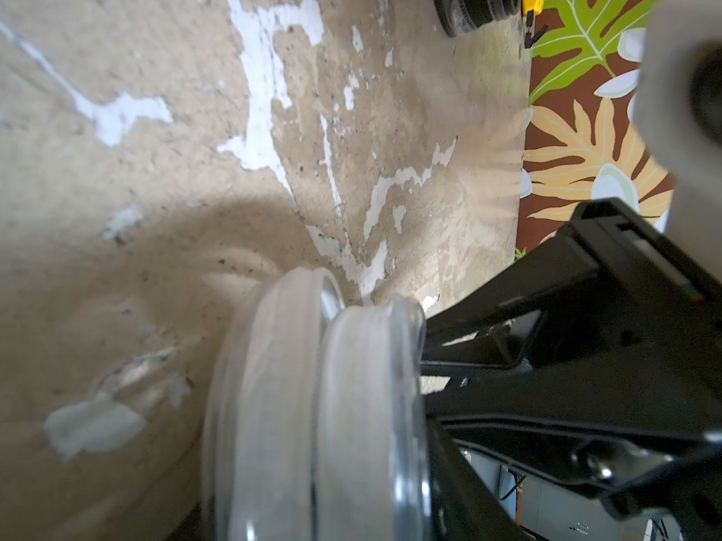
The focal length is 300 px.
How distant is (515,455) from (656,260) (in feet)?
0.248

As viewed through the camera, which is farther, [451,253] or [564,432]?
[451,253]

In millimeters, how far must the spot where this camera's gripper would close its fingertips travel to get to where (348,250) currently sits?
66

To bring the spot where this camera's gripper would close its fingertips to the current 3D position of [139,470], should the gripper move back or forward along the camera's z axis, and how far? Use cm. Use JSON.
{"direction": "back", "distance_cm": 2.8}

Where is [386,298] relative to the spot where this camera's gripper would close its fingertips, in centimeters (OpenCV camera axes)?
(1.8, -3.5, 6.7)

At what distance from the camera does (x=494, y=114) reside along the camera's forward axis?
33.5 centimetres

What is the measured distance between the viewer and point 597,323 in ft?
0.353

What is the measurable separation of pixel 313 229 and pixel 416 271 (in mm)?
101

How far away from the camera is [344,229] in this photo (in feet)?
0.410

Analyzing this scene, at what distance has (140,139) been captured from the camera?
61 millimetres

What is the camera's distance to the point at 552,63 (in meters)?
0.577

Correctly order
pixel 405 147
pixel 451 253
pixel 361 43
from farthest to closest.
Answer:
pixel 451 253, pixel 405 147, pixel 361 43

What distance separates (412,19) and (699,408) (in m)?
0.177

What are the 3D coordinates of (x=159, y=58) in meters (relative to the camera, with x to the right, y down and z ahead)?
(-0.043, -0.042, 0.062)

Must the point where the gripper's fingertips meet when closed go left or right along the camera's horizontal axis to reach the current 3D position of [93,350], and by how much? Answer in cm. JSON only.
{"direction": "left", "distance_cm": 4.9}

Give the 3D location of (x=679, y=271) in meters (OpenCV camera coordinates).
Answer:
(0.099, 0.000, 0.100)

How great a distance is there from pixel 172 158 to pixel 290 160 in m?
0.037

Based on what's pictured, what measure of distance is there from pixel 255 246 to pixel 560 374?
93 millimetres

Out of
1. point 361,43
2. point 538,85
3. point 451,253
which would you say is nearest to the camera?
point 361,43

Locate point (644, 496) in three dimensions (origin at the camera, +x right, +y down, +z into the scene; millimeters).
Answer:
(89, 67, 100)

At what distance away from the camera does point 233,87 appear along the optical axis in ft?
0.252

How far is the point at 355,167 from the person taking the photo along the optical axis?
12.6 centimetres

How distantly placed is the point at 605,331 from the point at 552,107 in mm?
640

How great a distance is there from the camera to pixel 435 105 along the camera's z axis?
19.2 centimetres

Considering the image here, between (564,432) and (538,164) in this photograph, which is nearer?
(564,432)

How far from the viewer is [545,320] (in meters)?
0.115
